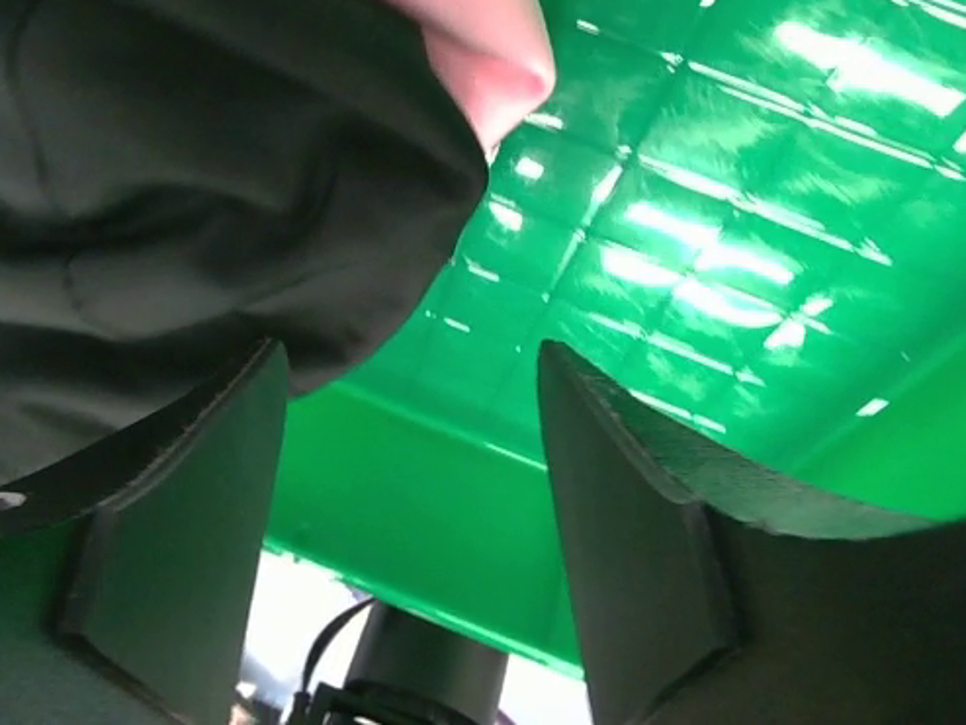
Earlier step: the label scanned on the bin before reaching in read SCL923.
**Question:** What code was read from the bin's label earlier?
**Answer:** SCL923

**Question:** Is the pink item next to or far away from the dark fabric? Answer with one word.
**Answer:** Next

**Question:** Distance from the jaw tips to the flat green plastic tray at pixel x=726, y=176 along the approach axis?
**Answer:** 3.9 centimetres.

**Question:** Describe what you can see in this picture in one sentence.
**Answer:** Your two dark gripper fingers are open over a shiny green tray or bin with a grid-patterned bottom, which holds dark fabric and a bit of something pink.

